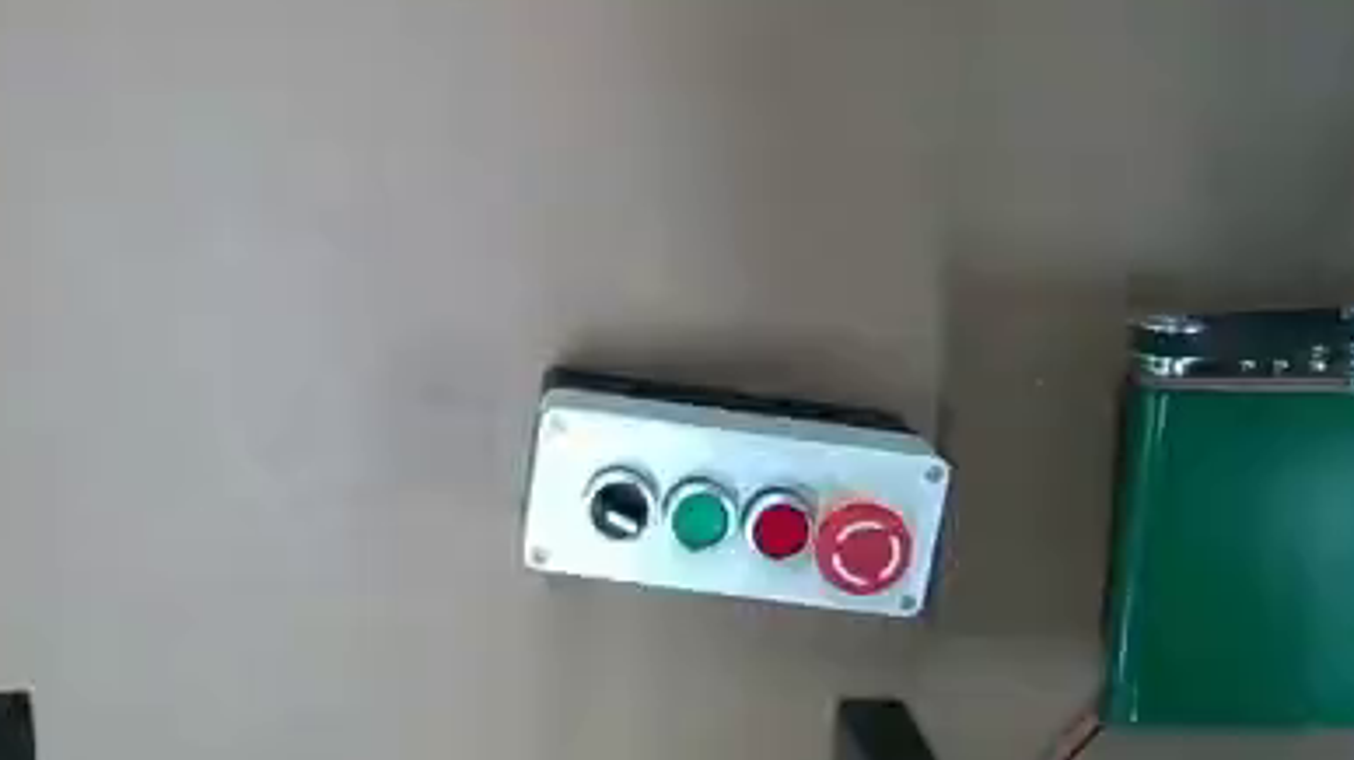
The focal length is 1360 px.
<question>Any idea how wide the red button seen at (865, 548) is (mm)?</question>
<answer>38 mm</answer>
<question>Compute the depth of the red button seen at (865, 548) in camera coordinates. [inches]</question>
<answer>21.6 in</answer>
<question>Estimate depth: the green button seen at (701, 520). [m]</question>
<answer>0.554 m</answer>
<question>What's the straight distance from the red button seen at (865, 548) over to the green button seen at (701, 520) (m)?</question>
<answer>0.067 m</answer>
